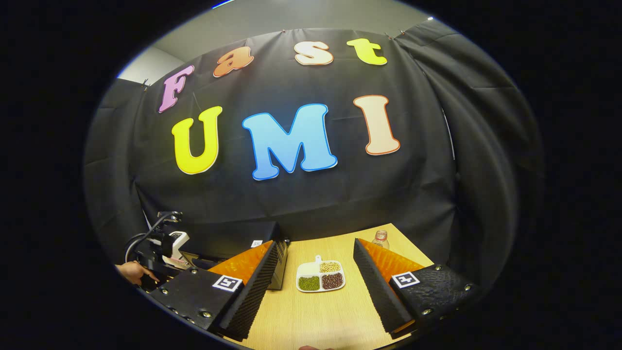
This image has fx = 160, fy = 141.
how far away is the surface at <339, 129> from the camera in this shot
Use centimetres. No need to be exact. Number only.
54
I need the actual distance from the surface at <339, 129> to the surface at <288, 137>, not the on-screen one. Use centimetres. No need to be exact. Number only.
19
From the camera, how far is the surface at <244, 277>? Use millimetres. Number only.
72
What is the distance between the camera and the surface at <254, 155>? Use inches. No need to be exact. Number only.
21
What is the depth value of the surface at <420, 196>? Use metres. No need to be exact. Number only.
0.59
